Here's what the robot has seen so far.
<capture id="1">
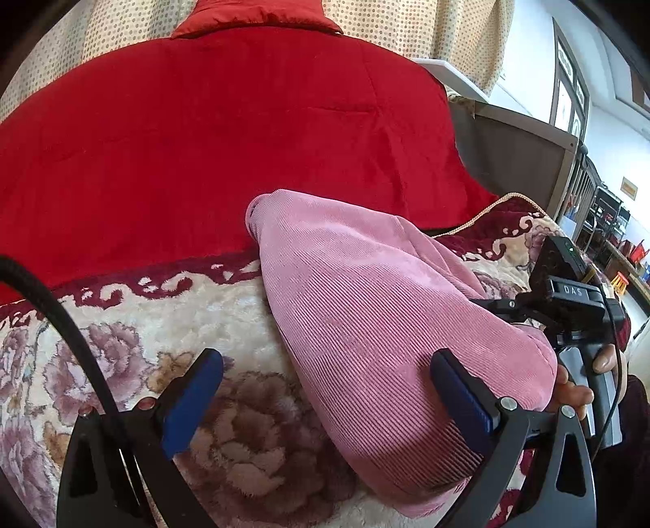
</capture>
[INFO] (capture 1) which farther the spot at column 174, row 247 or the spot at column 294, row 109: The spot at column 294, row 109
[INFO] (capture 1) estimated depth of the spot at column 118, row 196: 294 millimeters
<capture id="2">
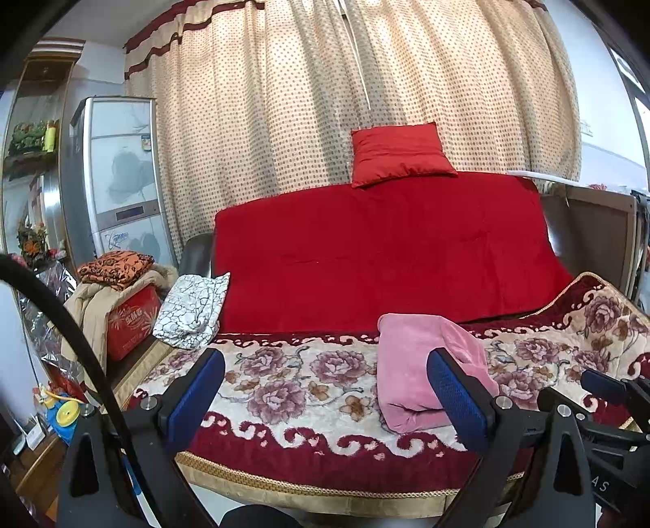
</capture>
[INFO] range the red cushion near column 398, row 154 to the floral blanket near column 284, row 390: 921 millimeters
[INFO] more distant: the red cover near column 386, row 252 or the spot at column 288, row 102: The spot at column 288, row 102
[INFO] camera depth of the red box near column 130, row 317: 675 millimeters
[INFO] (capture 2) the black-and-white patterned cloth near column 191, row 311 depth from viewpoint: 809 millimeters
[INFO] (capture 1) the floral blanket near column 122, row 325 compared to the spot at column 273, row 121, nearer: The floral blanket near column 122, row 325
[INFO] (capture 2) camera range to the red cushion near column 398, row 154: 876 millimeters
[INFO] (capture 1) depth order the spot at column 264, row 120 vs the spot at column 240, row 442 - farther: The spot at column 264, row 120
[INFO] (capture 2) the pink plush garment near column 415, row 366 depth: 402 millimeters
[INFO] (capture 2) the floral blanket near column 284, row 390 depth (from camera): 518 millimeters
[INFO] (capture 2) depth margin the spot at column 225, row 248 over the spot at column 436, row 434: 681 millimeters
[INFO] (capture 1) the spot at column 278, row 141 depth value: 389 millimeters
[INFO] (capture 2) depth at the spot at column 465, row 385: 79 millimeters
